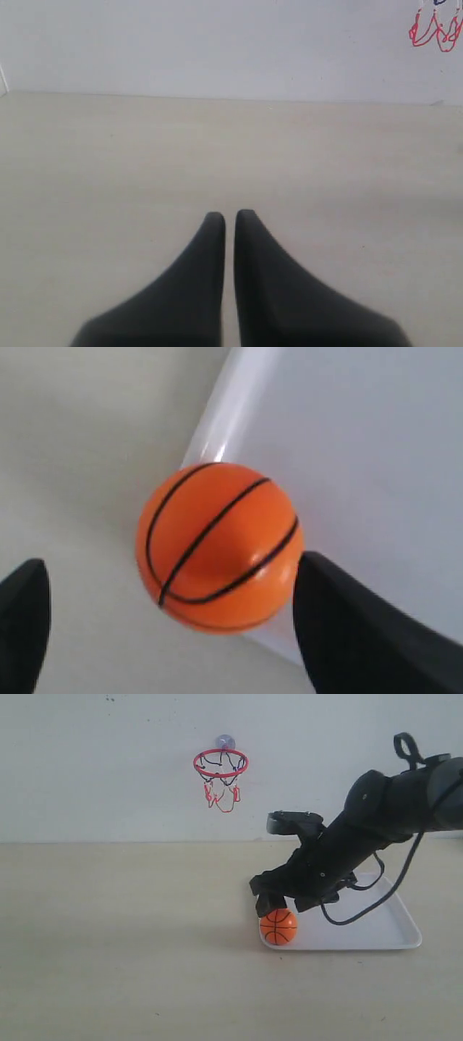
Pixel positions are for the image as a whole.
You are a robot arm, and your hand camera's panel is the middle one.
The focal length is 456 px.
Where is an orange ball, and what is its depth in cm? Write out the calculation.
Location: (219, 547)
Endpoints: (194, 629), (241, 466)
Size in the image = √((241 − 194)² + (629 − 466)²) = 170 px
Real size ≈ 5.6 cm
Distance from the camera = focal length × real size ÷ size in the image = 456 × 5.6 ÷ 170 = 15.0 cm
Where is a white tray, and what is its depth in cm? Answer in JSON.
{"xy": [395, 449], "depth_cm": 18.4}
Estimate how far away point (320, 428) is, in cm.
19.2
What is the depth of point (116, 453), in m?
0.216
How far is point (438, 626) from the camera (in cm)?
17.2
